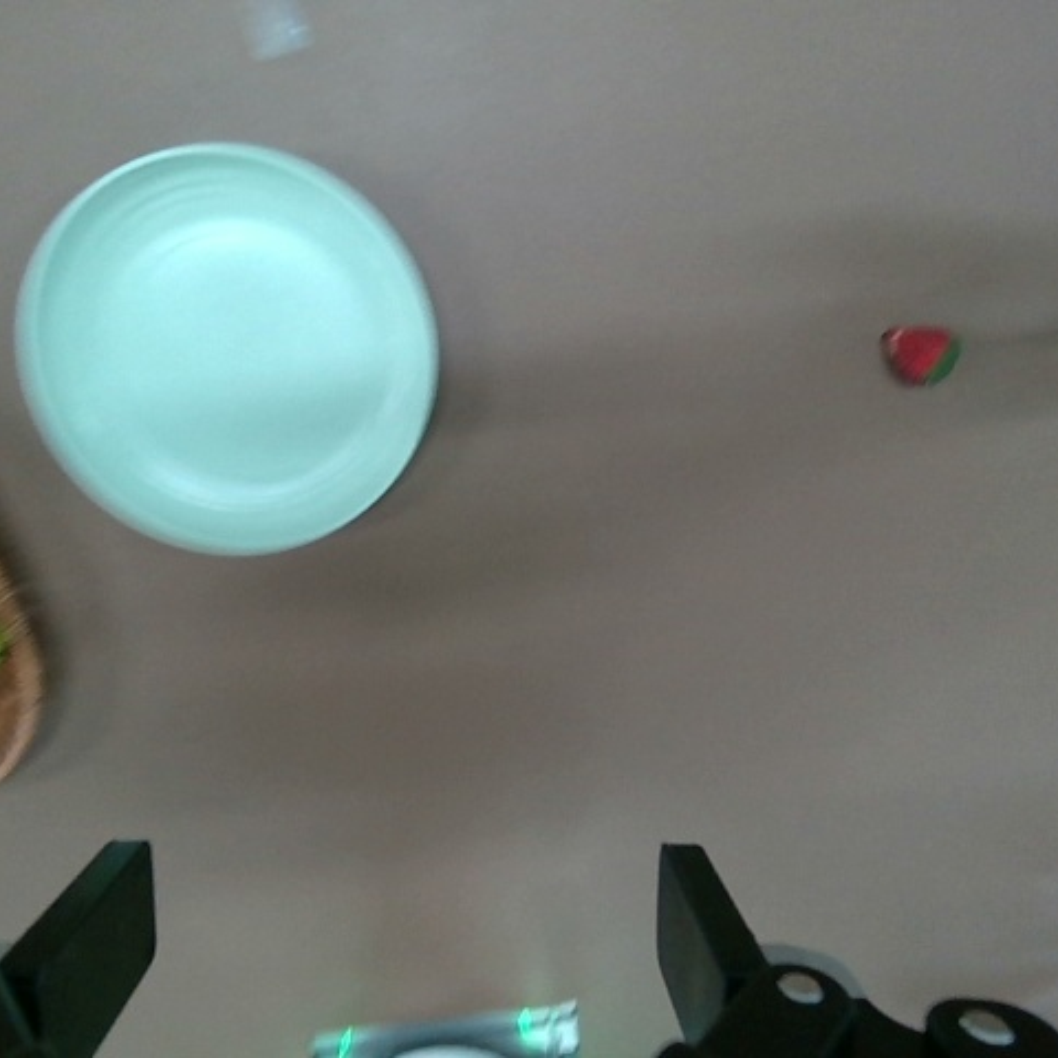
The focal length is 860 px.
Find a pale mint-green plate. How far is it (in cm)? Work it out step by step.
Pixel: (228, 336)
Edge pixels: (18, 348), (435, 348)
Span in pixels = 435 - 18 = 417 px
Actual span: about 20.0 cm
Depth = focal length * actual span / span in pixels = 860 * 20.0 / 417 = 41.2 cm
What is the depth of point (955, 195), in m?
0.433
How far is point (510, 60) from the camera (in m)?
0.401
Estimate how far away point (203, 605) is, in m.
0.490
